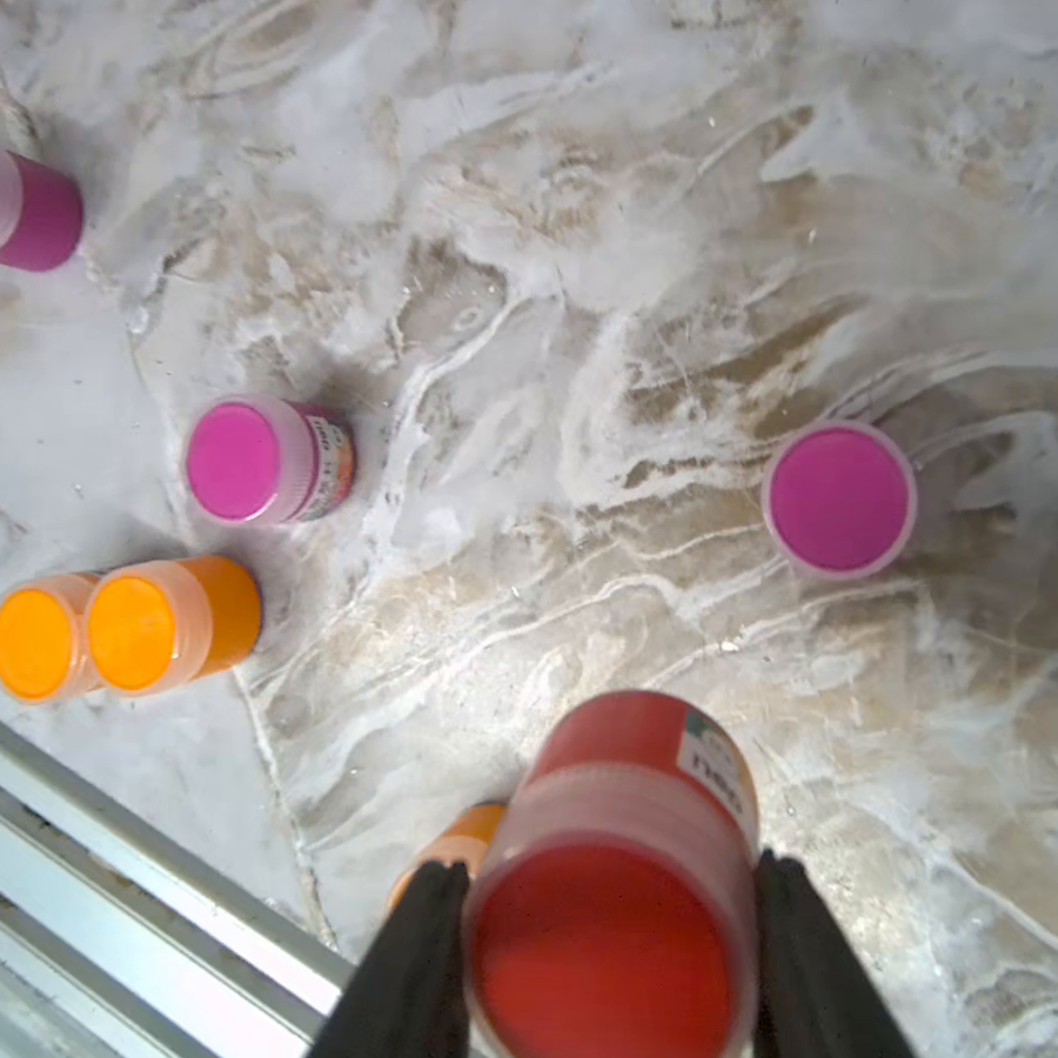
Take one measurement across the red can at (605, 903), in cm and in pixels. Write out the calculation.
Actual size ≈ 3.0 cm
Endpoints: (468, 902), (754, 906)
Size in the image = √((754 − 468)² + (906 − 902)²) = 286 px
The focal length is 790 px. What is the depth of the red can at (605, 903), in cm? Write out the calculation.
Depth = focal length × actual size / size in the image = 790 × 3.0 / 286 = 8.3 cm
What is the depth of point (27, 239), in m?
0.249
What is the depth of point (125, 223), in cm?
26.0
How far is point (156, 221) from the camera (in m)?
0.257
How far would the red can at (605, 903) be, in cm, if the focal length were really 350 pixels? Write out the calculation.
Depth = focal length × actual size / size in the image = 350 × 3.0 / 286 = 3.7 cm
